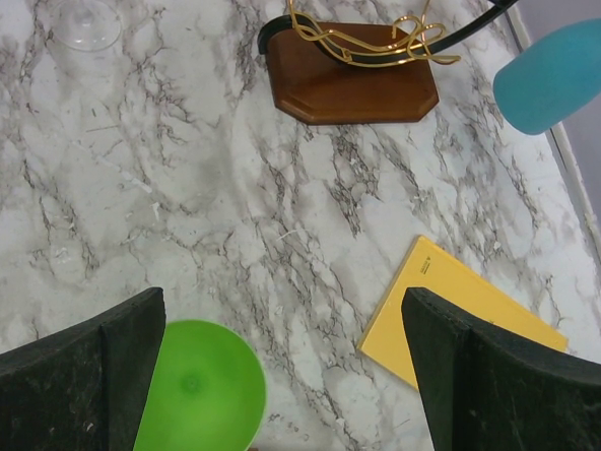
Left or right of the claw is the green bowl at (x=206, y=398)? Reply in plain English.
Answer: The side of the gripper that the green bowl at (x=206, y=398) is on is the left.
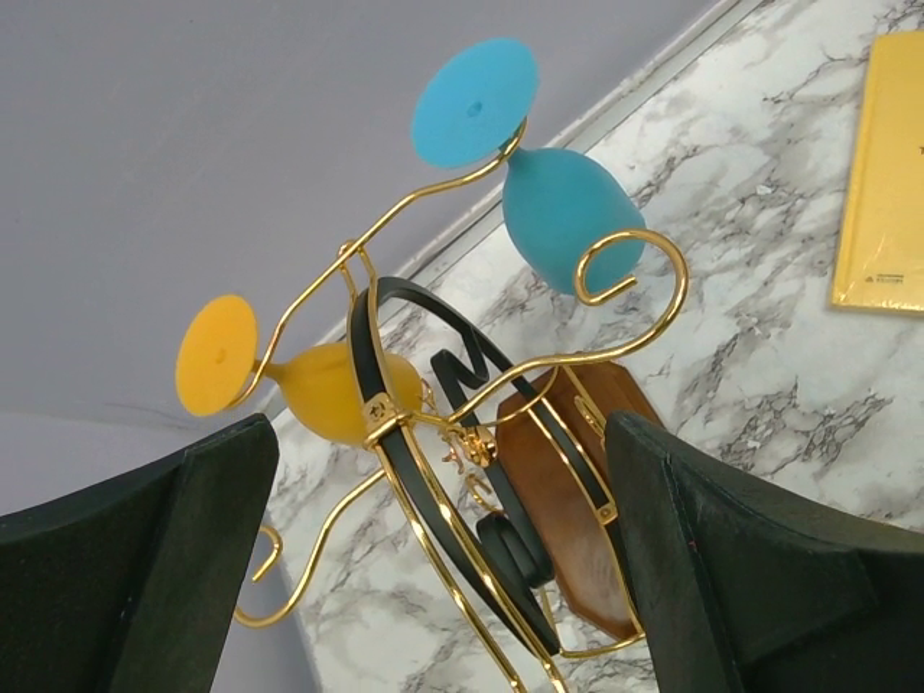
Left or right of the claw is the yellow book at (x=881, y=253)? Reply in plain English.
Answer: The side of the gripper that the yellow book at (x=881, y=253) is on is the right.
